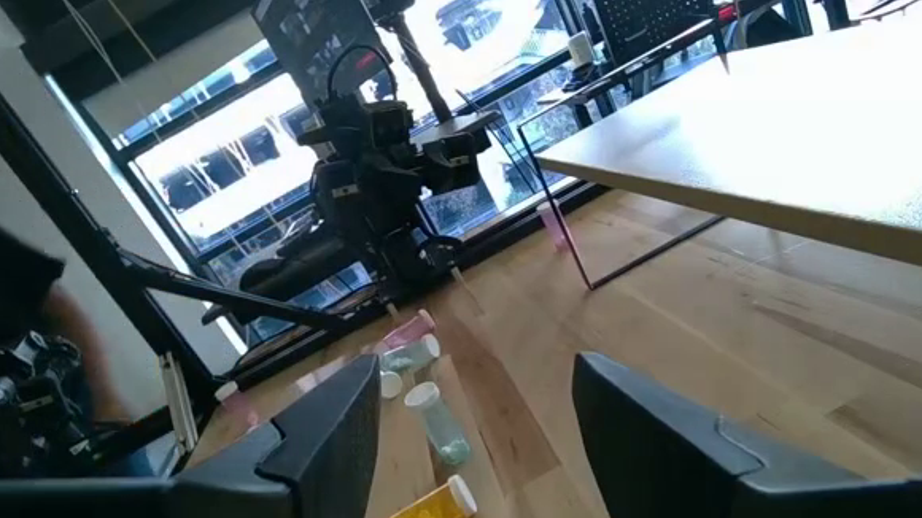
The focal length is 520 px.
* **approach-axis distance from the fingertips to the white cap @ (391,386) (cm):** 36.6
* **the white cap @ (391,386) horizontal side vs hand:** left
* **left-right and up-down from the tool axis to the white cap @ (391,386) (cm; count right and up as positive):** [-5.6, -23.0]
